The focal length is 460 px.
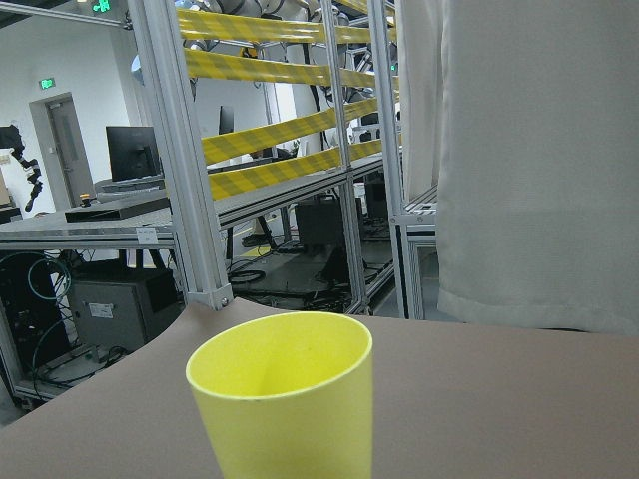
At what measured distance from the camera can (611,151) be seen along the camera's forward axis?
790mm

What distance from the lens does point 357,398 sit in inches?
6.94

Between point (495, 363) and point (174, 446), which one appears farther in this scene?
point (495, 363)

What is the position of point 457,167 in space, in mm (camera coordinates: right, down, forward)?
(269, -145, 901)

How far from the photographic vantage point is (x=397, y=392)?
12.93 inches

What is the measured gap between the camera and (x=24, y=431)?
347 mm

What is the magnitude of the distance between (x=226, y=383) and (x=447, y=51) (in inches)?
32.74

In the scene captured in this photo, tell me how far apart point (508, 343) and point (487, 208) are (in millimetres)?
570

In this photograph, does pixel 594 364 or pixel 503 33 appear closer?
pixel 594 364

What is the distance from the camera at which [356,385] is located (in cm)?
17.5

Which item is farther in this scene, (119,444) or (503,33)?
(503,33)

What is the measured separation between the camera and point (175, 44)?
1.478 feet

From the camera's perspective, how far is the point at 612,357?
33.2cm

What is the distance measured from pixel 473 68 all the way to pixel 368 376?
2.658ft

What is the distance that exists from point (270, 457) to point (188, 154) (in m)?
0.356

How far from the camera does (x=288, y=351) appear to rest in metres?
0.229

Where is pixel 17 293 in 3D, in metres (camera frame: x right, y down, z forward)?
(-1.285, 0.223, 1.966)

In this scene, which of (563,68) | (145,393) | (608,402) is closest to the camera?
(608,402)

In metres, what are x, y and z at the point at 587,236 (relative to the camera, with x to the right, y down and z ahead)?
(0.483, -0.010, 0.835)

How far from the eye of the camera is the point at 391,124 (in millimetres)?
951

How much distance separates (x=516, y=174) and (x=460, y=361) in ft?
2.007

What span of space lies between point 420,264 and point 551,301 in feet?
0.873

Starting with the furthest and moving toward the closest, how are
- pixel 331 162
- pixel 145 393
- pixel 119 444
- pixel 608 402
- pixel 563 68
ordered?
pixel 331 162
pixel 563 68
pixel 145 393
pixel 119 444
pixel 608 402
